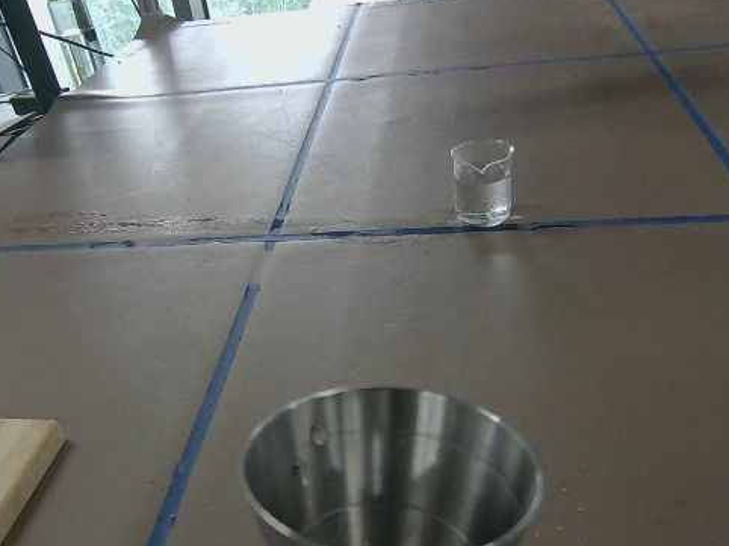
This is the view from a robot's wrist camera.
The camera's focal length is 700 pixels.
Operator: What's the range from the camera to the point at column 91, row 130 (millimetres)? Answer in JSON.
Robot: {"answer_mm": 896}
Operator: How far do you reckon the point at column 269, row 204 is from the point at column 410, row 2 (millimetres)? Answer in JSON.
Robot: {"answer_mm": 720}
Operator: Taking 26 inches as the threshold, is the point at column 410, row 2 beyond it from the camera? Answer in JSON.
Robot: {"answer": true}
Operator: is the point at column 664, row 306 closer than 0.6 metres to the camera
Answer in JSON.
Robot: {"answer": true}
